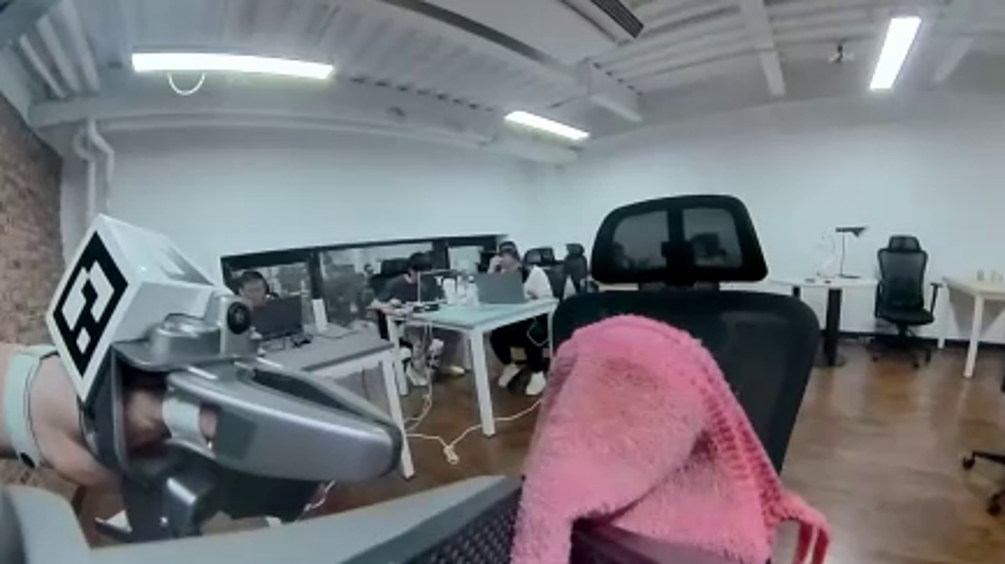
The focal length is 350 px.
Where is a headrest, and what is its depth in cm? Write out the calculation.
Position in the image: (671, 240)
Edges: (595, 240), (757, 240)
Apparent size = 757 - 595 = 162 px
Physical size ≈ 30.7 cm
Distance from the camera = focal length × physical size / apparent size = 350 × 30.7 / 162 = 66.3 cm
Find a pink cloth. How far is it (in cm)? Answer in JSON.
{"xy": [646, 442], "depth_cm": 9.5}
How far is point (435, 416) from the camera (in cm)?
239.8
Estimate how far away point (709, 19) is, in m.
2.154
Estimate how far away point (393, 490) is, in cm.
158.5
